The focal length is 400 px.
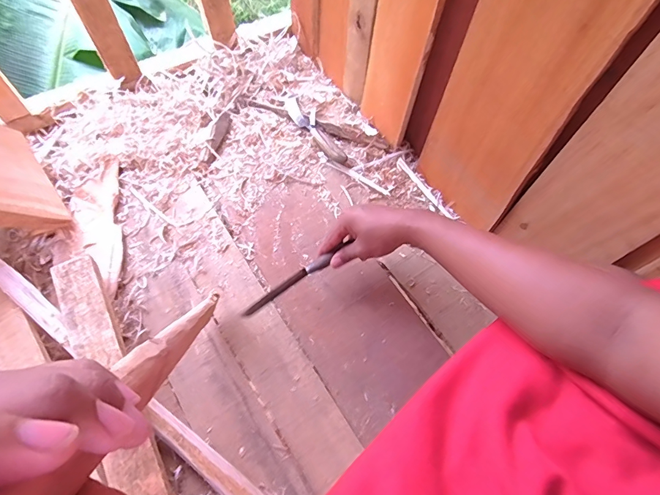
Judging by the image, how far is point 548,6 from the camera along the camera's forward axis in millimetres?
393

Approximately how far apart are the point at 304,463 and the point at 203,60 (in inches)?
28.94

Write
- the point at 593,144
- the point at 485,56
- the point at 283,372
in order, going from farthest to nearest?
the point at 283,372 > the point at 485,56 > the point at 593,144

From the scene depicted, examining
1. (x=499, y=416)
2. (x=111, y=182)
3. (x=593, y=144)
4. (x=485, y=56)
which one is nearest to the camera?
(x=499, y=416)

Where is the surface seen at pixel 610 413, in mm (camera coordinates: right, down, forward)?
(244, 144, 345)

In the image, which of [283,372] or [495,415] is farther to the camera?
[283,372]

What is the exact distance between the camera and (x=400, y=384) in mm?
564

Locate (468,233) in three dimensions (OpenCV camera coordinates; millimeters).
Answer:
(158, -16, 453)

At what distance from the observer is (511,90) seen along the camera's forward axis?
1.547 ft

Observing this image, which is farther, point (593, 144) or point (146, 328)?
point (146, 328)

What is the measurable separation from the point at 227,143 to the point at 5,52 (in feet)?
3.731

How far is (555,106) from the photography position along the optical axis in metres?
0.434

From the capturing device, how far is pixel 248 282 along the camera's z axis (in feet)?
2.015

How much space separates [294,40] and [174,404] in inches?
29.27

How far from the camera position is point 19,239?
2.051ft

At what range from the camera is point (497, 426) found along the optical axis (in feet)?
1.191

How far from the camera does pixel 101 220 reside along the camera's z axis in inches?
25.43

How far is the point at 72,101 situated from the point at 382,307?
66.8cm

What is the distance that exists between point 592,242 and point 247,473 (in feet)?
1.672

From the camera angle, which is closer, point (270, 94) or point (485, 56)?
point (485, 56)

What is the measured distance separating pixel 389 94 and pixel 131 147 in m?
0.452

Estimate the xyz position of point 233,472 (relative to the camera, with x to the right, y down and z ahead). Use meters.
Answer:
(-0.119, 0.276, 0.488)

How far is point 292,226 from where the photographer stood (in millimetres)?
669
